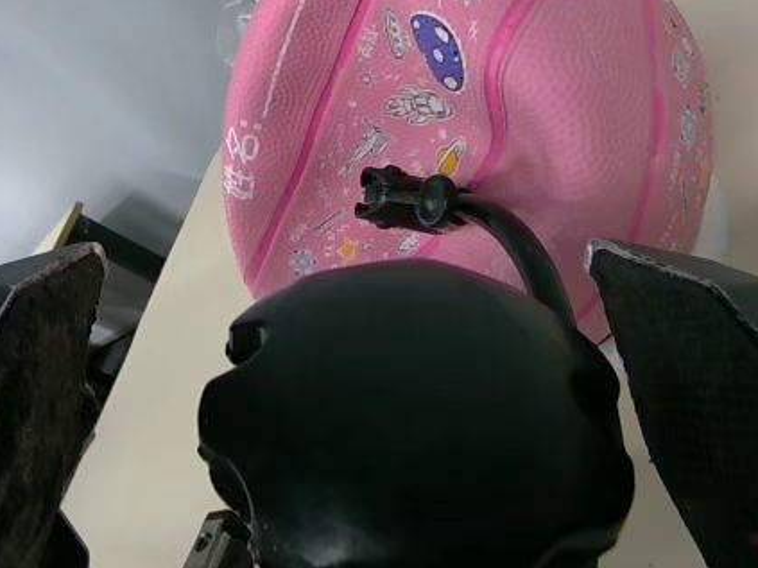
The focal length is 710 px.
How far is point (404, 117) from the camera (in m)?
0.234
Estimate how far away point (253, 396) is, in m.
0.073
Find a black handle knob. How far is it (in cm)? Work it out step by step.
Location: (414, 443)
Opposite edges: (207, 390), (632, 494)
Apparent span = √((632 - 207)² + (494 - 390)²) = 438 px
True span ≈ 4.3 cm
Distance = focal length · true span / apparent span = 710 · 4.3 / 438 = 7.0 cm
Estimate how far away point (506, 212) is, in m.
0.180
